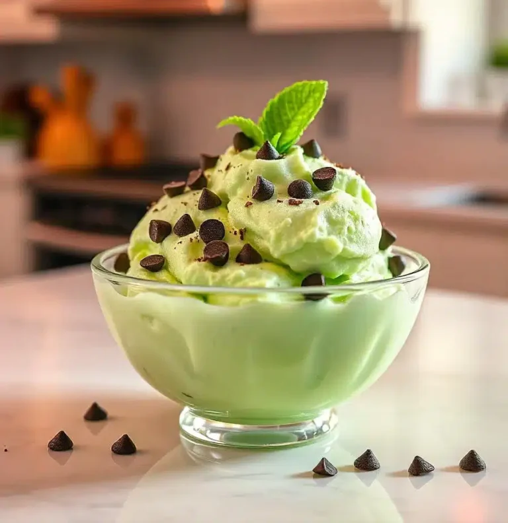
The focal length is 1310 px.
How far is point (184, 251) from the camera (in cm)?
48.8
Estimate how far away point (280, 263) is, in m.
0.480
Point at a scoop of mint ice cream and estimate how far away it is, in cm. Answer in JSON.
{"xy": [270, 227], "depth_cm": 47.8}
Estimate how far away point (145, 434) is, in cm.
50.1
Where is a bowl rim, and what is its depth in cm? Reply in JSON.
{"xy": [257, 291], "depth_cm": 45.0}
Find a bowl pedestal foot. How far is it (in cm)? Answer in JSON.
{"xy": [255, 430], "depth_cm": 48.8}
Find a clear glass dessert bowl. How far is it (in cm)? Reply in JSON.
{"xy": [258, 348], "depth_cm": 46.1}
